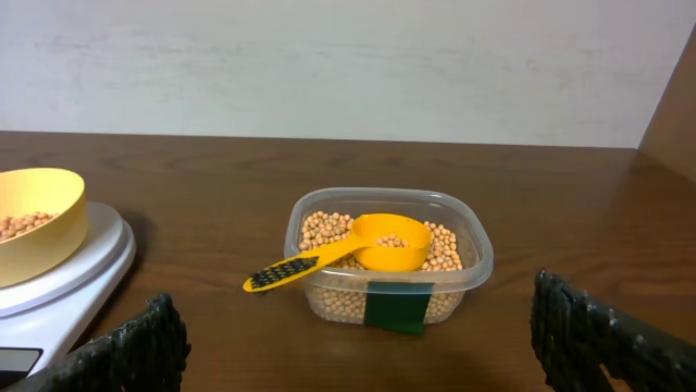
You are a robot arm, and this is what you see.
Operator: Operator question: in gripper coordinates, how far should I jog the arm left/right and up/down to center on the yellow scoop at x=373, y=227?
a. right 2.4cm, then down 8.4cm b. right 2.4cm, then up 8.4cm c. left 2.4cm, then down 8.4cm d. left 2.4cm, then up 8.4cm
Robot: a. right 2.4cm, then down 8.4cm
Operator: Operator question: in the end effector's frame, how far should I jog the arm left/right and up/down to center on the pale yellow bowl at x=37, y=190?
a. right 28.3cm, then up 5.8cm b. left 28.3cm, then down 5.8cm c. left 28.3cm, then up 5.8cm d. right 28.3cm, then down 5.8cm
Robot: b. left 28.3cm, then down 5.8cm
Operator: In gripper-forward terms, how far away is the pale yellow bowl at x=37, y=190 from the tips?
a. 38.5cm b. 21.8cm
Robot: b. 21.8cm
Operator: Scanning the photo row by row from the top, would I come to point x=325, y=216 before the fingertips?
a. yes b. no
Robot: a. yes
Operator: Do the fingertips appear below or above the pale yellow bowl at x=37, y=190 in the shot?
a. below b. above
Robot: a. below
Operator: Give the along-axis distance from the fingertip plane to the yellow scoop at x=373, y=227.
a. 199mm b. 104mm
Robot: a. 199mm
